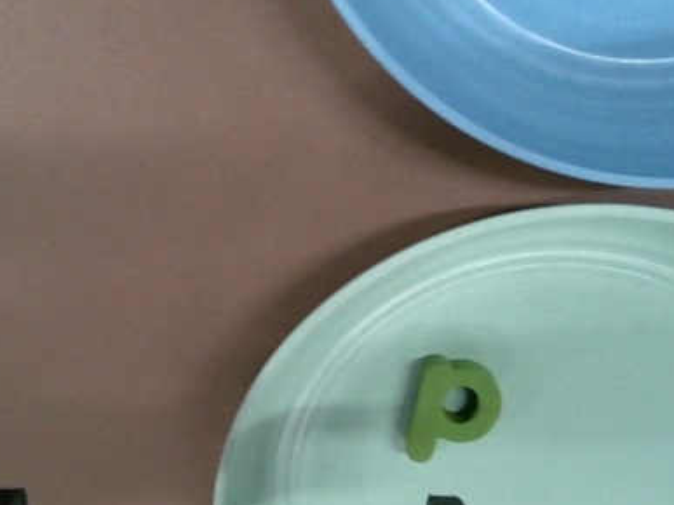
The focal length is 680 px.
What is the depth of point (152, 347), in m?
0.212
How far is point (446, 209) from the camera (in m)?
0.192
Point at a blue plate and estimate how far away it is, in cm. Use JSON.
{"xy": [603, 7], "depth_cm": 16.8}
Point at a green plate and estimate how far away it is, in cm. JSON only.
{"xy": [645, 472], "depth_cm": 20.6}
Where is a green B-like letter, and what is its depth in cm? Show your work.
Pixel: (464, 422)
Endpoints: (414, 405), (495, 420)
Span in pixels = √((495 - 414)² + (420 - 405)²) = 82 px
Actual span ≈ 2.4 cm
Distance = focal length × actual span / span in pixels = 680 × 2.4 / 82 = 19.9 cm
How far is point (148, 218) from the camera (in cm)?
19.9
